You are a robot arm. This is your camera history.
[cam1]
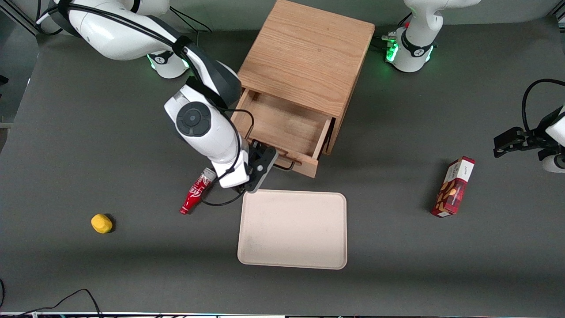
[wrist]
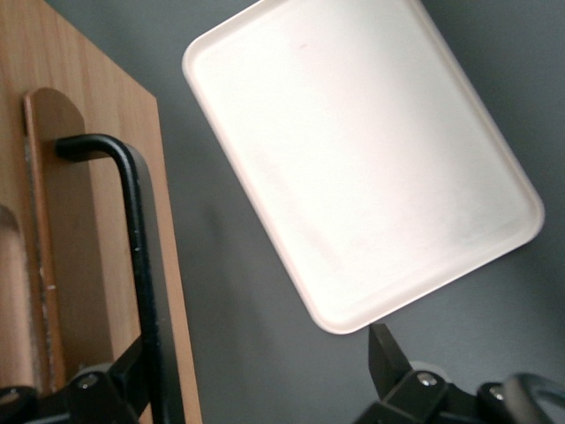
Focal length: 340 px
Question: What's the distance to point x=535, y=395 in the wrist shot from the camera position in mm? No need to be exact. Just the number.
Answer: 90

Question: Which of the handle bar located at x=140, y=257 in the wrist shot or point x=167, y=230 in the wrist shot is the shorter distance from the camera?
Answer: handle bar located at x=140, y=257 in the wrist shot

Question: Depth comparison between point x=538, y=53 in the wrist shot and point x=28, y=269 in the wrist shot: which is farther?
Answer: point x=538, y=53 in the wrist shot

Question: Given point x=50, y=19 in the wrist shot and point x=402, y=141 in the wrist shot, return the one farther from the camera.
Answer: point x=402, y=141 in the wrist shot

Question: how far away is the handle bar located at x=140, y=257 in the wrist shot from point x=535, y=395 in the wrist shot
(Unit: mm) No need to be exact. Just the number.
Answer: 131

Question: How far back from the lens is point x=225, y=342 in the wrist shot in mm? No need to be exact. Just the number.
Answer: 392

